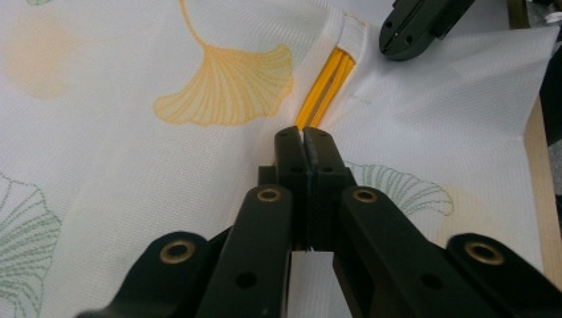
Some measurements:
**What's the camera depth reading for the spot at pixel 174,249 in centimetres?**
6.2 cm

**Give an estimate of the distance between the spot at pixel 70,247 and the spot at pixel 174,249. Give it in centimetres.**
6.0 cm

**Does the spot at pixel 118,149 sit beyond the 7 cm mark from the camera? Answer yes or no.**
yes

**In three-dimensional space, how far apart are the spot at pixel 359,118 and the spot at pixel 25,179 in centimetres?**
13.5 cm

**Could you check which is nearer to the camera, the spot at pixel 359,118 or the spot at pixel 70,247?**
the spot at pixel 70,247

